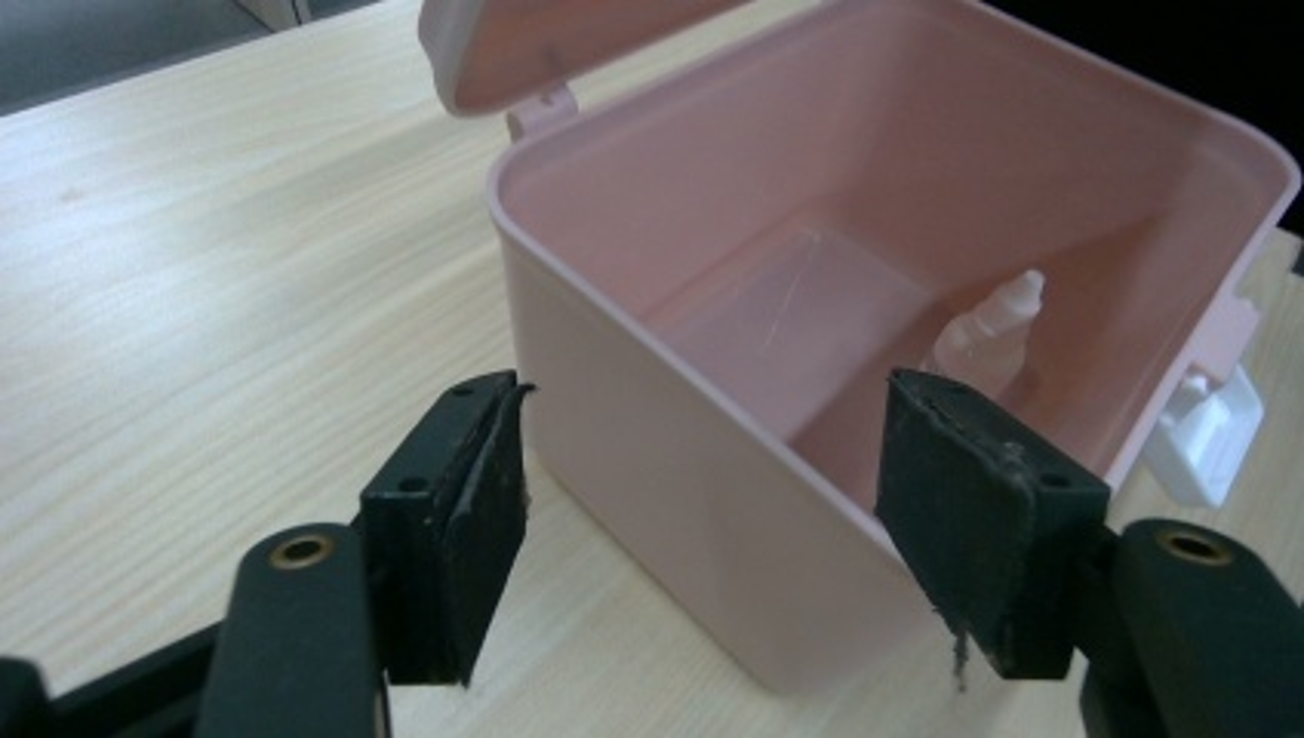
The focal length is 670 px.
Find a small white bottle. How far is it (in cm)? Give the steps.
Pixel: (991, 330)
Edge pixels: (965, 311), (1025, 349)
Span in the image = √((1025 − 965)² + (349 − 311)²) = 71 px
True span ≈ 2.5 cm
Distance from the camera = focal length × true span / span in the image = 670 × 2.5 / 71 = 23.6 cm
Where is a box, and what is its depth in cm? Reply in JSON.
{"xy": [678, 462], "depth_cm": 16.9}
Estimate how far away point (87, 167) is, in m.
0.338
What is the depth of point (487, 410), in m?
0.087
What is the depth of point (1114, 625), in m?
0.064
